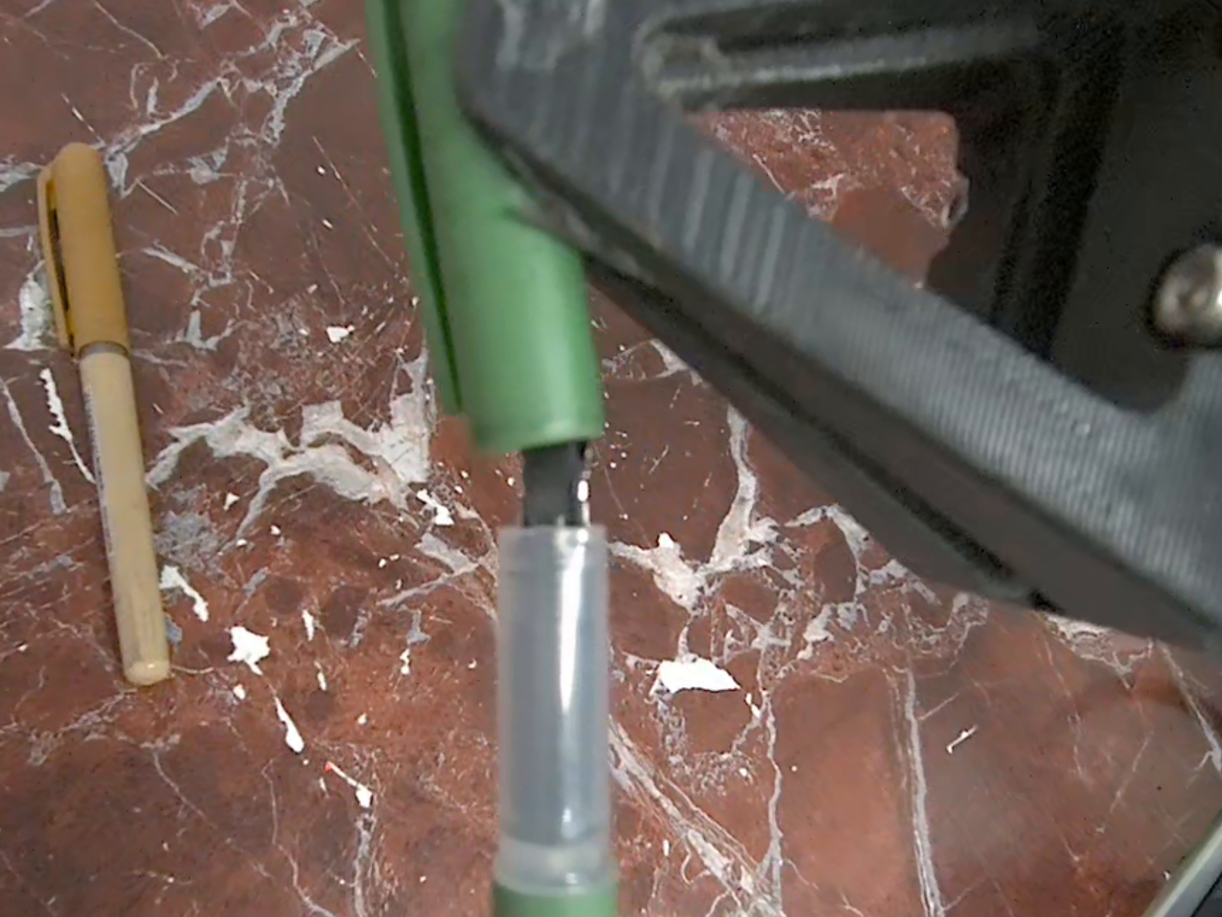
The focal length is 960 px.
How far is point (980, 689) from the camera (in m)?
0.343
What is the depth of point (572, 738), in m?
0.083
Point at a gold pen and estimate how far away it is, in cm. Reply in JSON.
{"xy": [71, 183], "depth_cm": 25.5}
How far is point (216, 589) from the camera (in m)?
0.248
